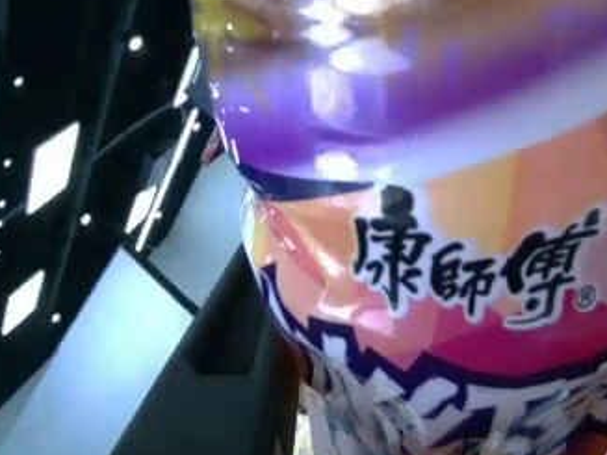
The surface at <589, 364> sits 3 inches from the camera.
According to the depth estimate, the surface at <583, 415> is 3 inches from the camera.
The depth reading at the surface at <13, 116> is 143 inches.
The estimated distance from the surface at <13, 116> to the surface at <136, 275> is 132 inches.
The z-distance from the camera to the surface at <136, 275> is 26 inches.
